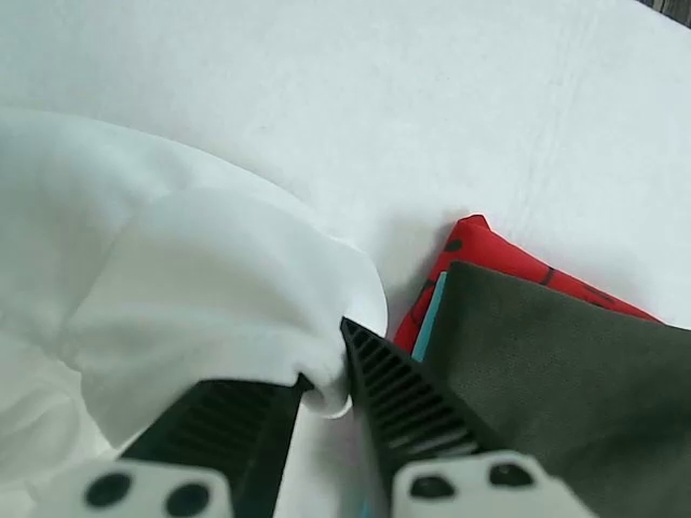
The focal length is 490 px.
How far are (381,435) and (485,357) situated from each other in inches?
4.24

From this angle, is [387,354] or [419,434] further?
[387,354]

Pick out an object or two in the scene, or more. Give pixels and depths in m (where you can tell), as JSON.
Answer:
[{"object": "white shirt", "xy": [206, 291]}, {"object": "dark olive shirt", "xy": [571, 379], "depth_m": 0.189}]

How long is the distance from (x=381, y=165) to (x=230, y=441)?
0.183 meters

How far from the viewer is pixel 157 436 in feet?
0.282

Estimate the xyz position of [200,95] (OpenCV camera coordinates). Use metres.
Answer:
(-0.075, -0.079, 0.235)

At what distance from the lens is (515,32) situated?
10.55 inches

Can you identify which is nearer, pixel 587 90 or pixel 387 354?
pixel 387 354

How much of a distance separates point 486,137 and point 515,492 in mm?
217

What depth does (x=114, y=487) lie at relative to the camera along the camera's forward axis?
0.072 meters

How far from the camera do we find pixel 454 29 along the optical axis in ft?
0.858

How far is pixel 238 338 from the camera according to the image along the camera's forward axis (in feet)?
0.387

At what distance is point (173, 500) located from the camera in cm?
7.0

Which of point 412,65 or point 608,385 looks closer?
point 608,385

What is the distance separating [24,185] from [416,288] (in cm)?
17.0

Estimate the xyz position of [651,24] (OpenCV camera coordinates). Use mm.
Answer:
(174, -138, 285)

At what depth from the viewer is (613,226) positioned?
0.270 meters

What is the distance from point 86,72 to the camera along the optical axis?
0.227 meters
